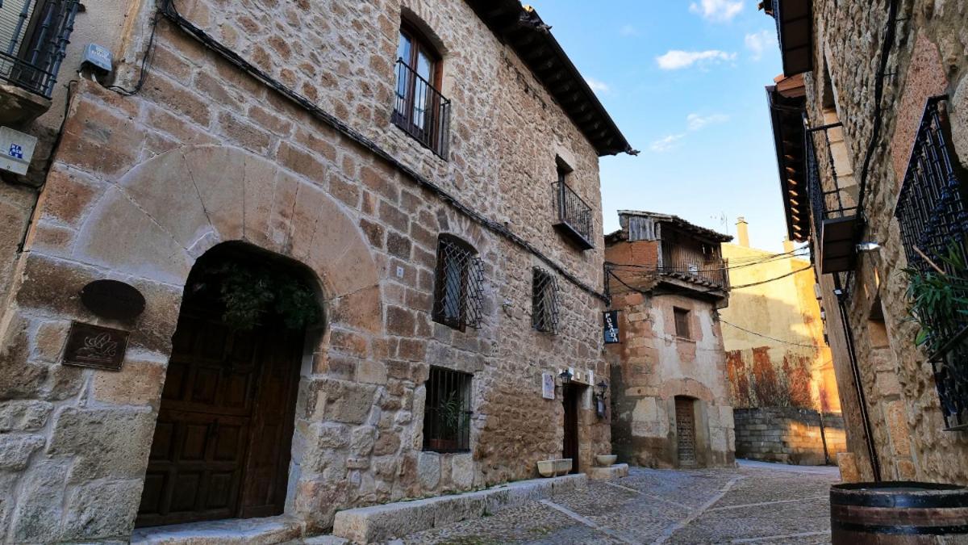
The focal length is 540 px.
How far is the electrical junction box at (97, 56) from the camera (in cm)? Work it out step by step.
Edge pixels: (84, 51), (113, 62)
Actual size ~ 17.9 cm
Size in the image = sqrt((113 - 84)**2 + (62 - 51)**2) = 31 px
Depth = focal length * actual size / size in the image = 540 * 17.9 / 31 = 311.8 cm
